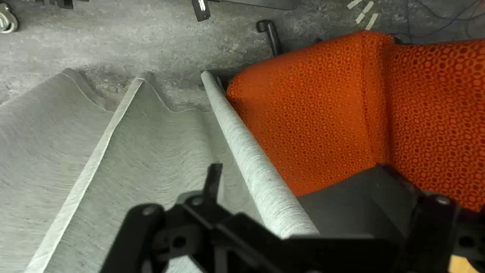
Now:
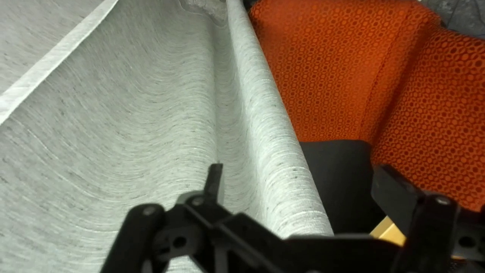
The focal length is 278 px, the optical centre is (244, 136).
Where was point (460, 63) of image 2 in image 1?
[427, 70]
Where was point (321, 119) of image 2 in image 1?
[331, 160]
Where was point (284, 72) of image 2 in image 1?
[278, 132]
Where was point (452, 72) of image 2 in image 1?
[424, 80]
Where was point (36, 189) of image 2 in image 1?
out of view
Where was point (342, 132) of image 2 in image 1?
[357, 164]
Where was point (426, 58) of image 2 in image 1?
[396, 75]
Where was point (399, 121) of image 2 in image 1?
[404, 137]
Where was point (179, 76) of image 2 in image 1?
[182, 176]
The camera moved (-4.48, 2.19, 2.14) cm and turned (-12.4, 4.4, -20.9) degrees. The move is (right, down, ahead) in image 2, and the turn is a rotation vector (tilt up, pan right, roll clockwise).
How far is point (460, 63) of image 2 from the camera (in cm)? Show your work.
In image 1: (427, 70)
Lens distortion: small
Without the rotation = (427, 70) rotated by (12.4, -4.4, 20.9) degrees = (428, 77)
Parallax in x = 428 - 460 = -32 px
Pixels from centre = 428 - 244 = 184 px
Depth = (focal length * move right - pixels from centre * move ahead) / parallax = (278 * (-4.48) - 184 * 2.14) / (-32) = (-1245.44 - 393.76) / (-32) = -1639.2 / (-32) = 51.2 cm
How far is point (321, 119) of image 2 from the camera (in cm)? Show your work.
In image 1: (331, 160)
Lens distortion: small
Without the rotation = (331, 160) rotated by (12.4, -4.4, 20.9) degrees = (305, 126)
Parallax in x = 305 - 321 = -16 px
Pixels from centre = 305 - 244 = 61 px
Depth = (focal length * move right - pixels from centre * move ahead) / parallax = (278 * (-4.48) - 61 * 2.14) / (-16) = (-1245.44 - 130.54) / (-16) = -1375.98 / (-16) = 86.0 cm
